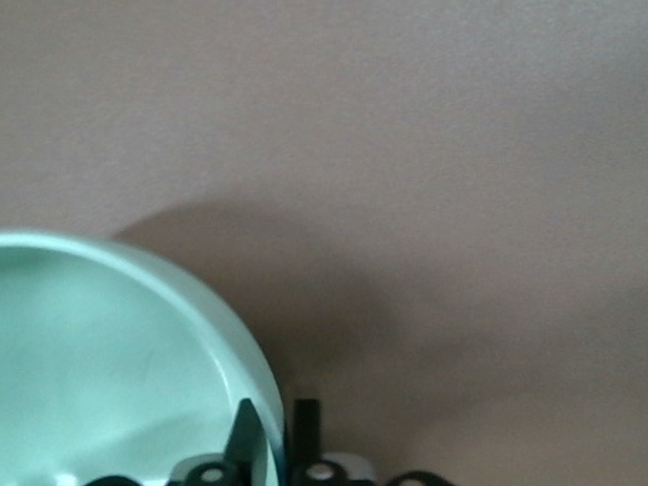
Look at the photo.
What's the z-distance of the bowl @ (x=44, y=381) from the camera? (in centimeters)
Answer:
Roughly 18 centimeters.
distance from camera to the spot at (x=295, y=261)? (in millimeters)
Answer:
About 187 millimeters from the camera.
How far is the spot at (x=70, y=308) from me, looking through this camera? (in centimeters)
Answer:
Looks like 18 centimeters.
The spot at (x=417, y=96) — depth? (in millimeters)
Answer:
172 millimeters or so.
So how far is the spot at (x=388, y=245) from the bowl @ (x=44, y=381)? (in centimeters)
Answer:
approx 12 centimeters
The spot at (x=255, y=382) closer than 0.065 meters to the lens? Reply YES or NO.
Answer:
NO
